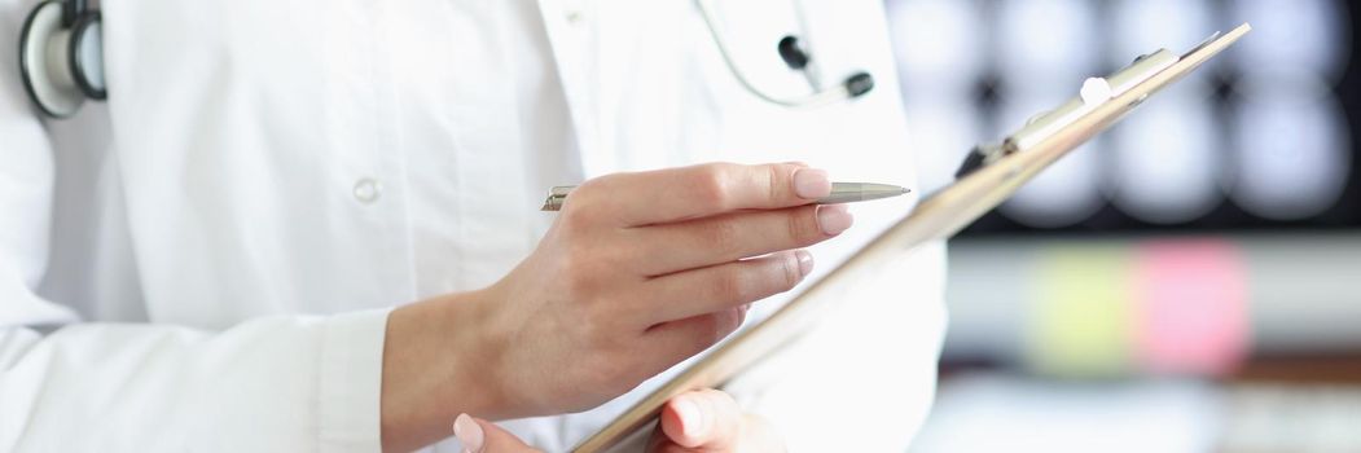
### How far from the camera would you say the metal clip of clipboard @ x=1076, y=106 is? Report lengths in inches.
30.4 in

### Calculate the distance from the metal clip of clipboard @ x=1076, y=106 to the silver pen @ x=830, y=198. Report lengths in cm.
10.0 cm

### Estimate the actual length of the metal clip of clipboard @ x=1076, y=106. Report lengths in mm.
113 mm

